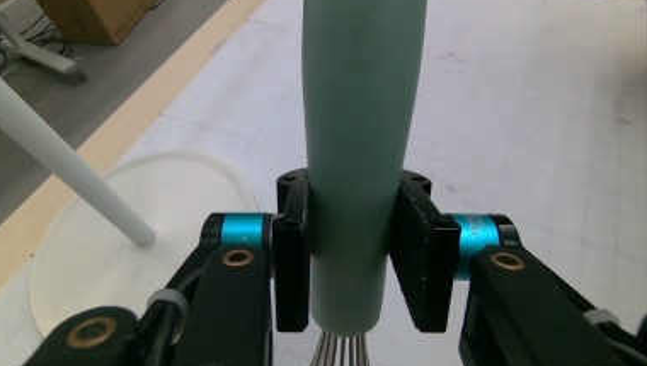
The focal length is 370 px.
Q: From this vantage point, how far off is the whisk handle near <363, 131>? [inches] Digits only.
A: 3.2
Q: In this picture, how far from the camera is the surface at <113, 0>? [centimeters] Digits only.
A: 161.0
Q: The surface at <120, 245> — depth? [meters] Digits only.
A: 0.333
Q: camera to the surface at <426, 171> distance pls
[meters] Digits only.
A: 0.364
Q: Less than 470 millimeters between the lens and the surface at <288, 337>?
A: Yes.
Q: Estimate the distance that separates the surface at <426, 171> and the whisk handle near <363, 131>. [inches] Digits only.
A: 11.7
